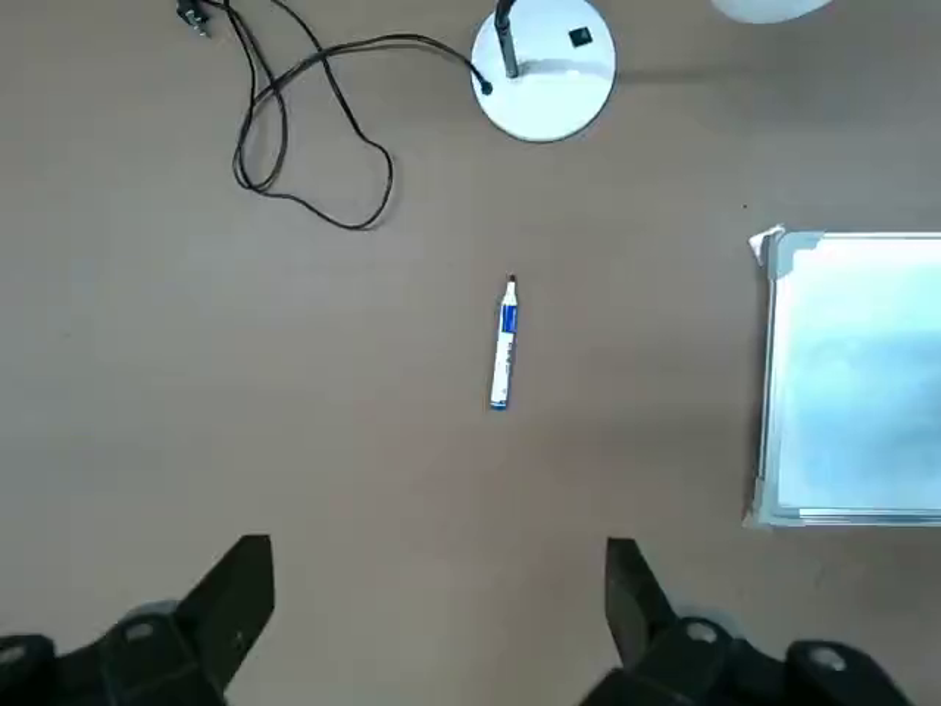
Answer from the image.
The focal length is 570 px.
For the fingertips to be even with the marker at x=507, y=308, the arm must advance 0.432 metres.
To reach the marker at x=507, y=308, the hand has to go right.
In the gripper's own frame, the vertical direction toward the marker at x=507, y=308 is up.
